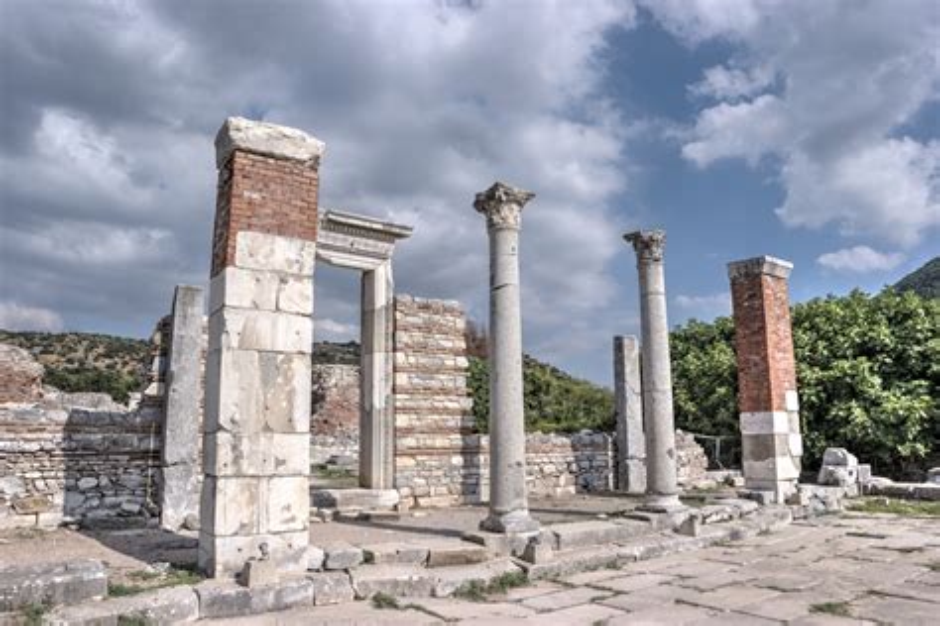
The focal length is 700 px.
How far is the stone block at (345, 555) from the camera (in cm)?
650.0
